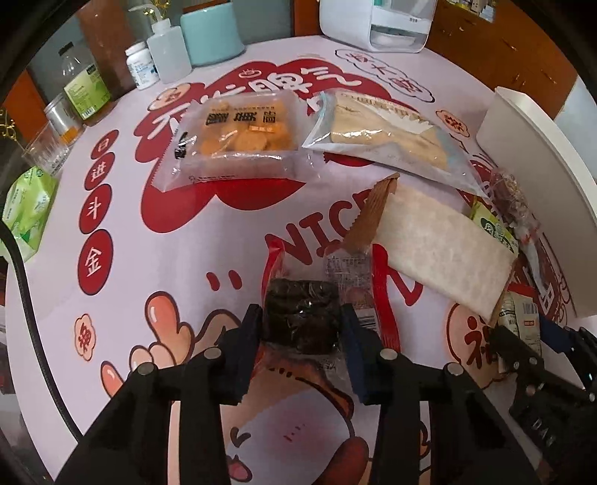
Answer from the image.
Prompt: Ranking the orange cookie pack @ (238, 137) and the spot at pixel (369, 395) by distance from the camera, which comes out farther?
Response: The orange cookie pack @ (238, 137).

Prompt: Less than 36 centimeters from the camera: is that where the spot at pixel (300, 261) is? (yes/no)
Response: Yes.

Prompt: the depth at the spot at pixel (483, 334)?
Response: 12.3 centimeters.

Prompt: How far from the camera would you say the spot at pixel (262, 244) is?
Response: 15.3 centimeters.

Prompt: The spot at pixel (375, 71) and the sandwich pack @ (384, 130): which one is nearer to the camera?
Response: The sandwich pack @ (384, 130).

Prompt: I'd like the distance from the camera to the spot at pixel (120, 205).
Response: 17.1 centimeters.

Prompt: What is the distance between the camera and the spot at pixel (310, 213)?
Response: 16.2 centimeters.

